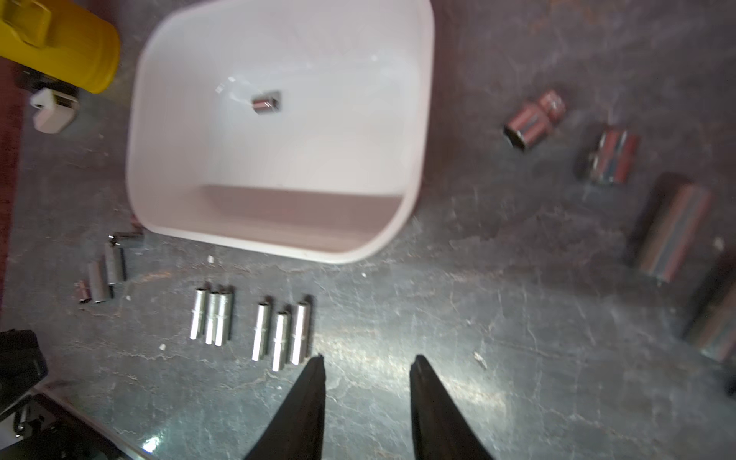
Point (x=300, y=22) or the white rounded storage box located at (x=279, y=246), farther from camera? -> point (x=300, y=22)
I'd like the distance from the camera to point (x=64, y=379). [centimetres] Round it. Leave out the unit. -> 36
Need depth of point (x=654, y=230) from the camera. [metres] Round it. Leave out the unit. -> 0.14
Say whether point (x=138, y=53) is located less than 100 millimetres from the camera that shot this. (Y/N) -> N
